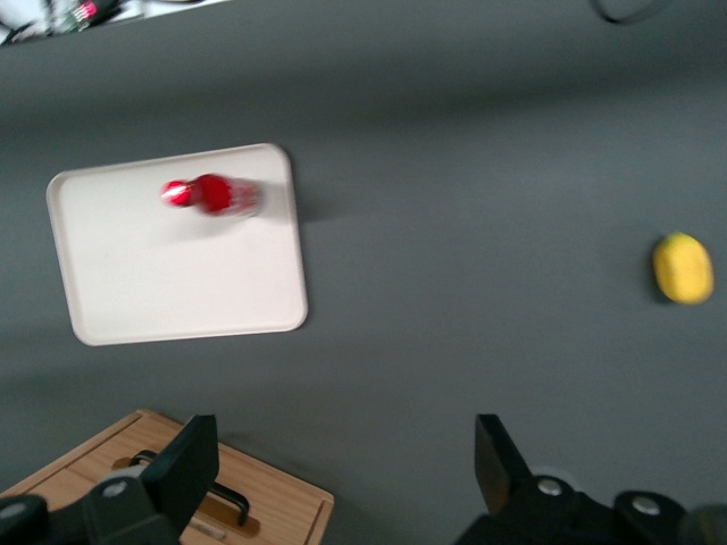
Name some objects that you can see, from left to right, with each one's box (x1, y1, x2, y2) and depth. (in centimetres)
- wooden box: [2, 410, 334, 545], 58.7 cm
- white tray: [47, 144, 307, 345], 65.1 cm
- red bottle: [161, 174, 261, 216], 48.9 cm
- yellow lemon: [653, 233, 713, 304], 51.8 cm

